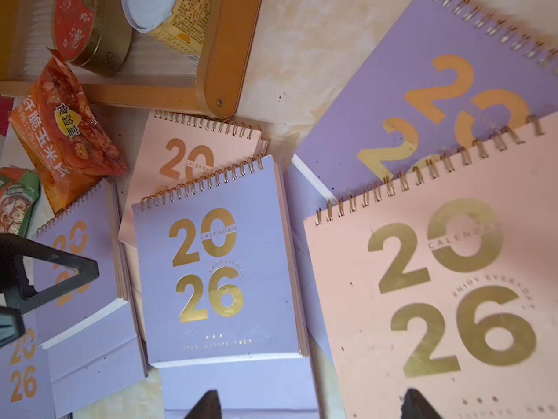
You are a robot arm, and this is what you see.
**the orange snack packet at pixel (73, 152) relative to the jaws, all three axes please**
Left: 25.9cm, up: 2.4cm, forward: 26.2cm.

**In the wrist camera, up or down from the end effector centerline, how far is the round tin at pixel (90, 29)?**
Up: 13.5cm.

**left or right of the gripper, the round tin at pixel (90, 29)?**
Left.

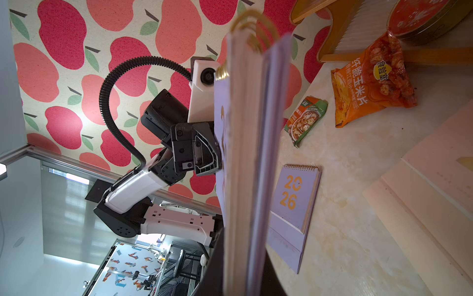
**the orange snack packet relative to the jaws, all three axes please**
Right: 23.0cm, up: 4.4cm, forward: 23.6cm.

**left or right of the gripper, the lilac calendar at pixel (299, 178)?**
Right.

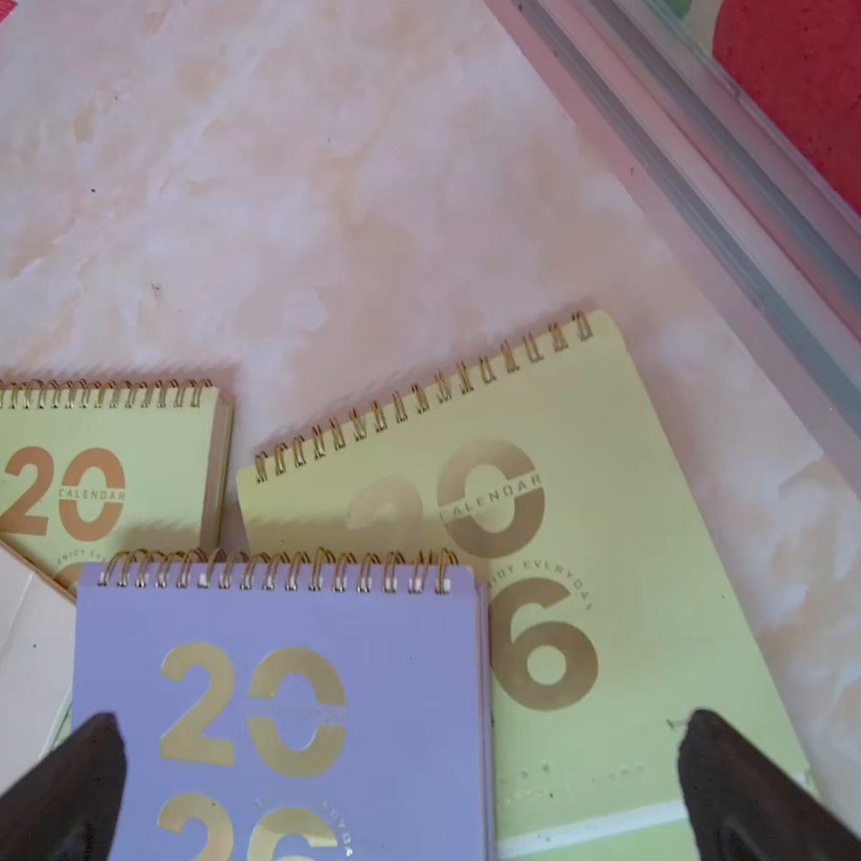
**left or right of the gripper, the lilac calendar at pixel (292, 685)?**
Left.

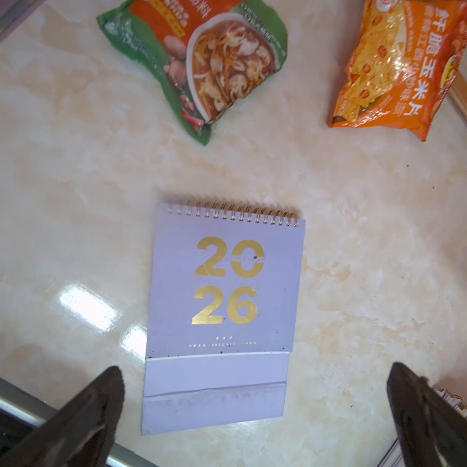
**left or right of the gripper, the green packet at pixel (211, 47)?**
Left.

